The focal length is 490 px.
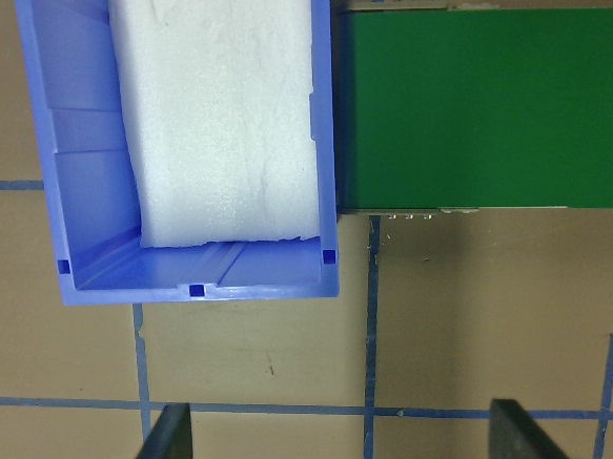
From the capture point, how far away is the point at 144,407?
51.5cm

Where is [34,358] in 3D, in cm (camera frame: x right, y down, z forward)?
(-28.8, 13.7, 50.8)

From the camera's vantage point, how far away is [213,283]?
0.345 meters

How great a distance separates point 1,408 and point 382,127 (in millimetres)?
499

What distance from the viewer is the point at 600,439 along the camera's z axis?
502 millimetres

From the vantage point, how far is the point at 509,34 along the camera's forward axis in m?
0.368

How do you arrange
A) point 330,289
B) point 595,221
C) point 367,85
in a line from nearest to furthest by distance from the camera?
point 330,289, point 367,85, point 595,221

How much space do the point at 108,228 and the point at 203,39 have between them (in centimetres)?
17.6

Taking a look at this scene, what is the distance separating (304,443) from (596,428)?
30.2 cm

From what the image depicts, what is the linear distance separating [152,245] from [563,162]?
13.86 inches

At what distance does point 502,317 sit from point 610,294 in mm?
104

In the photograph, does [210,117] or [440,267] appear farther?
[440,267]

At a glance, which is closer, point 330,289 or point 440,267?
point 330,289

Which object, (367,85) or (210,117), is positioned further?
(210,117)

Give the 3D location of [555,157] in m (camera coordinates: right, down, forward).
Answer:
(0.194, -0.056, 0.383)

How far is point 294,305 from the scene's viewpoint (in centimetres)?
48.6

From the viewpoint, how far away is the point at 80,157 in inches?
14.18

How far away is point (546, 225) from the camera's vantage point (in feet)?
1.514

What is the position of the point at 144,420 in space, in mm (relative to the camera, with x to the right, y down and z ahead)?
(-174, 206, 518)

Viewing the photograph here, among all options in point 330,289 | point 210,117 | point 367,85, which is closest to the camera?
point 330,289

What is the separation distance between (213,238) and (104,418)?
250mm

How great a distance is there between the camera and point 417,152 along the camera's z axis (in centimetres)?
38.6

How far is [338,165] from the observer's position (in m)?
0.391
